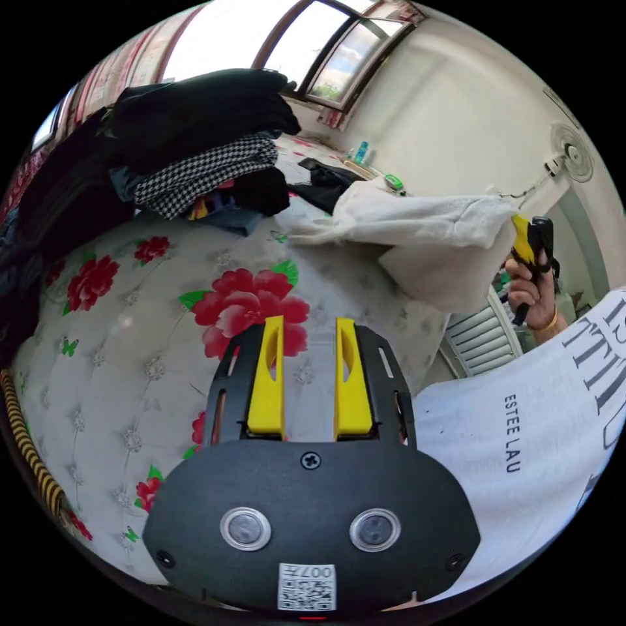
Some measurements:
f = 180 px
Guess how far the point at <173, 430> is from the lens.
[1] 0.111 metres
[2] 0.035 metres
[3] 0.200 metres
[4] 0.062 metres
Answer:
3
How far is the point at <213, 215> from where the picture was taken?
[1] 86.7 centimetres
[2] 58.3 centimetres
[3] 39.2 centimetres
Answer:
3
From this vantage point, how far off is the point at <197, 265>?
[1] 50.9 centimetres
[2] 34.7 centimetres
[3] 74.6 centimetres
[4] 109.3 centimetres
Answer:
2
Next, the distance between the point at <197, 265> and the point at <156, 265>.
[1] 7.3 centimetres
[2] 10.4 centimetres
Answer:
2
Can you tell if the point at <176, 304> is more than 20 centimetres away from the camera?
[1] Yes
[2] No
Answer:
1
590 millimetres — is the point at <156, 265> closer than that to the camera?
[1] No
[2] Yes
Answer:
2
